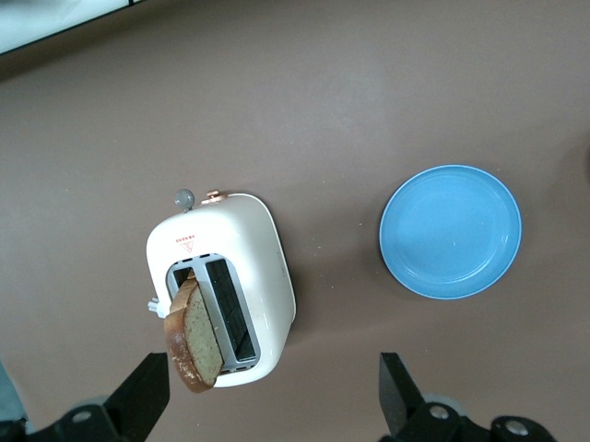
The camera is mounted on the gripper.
Operator: Depth reading at the white toaster at (253, 267) (centimetres)?
Robot: 41.6 centimetres.
Operator: Is the width of the blue plate at (452, 231) above 42 centimetres?
Robot: Nope.
Operator: How far is the white toaster at (253, 267) to the blue plate at (452, 231) (centimetres)?
Robot: 30.5 centimetres.
